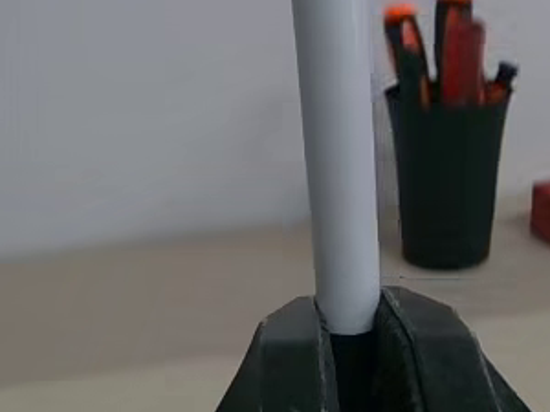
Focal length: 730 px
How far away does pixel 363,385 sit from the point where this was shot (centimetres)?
8.9

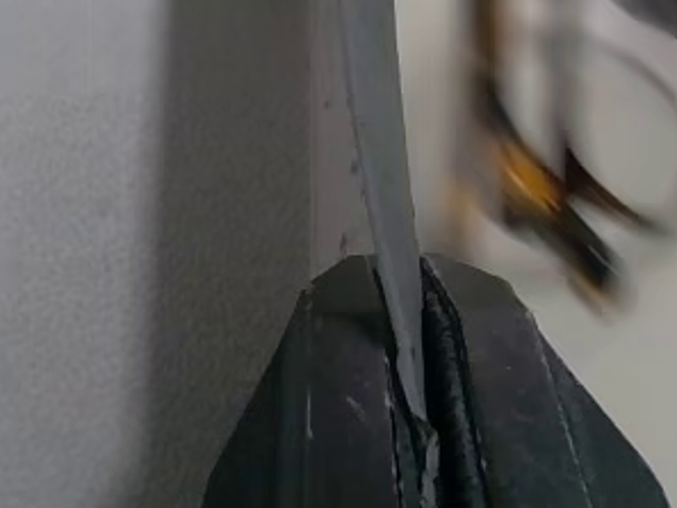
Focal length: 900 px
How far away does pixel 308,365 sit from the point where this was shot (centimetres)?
7.0

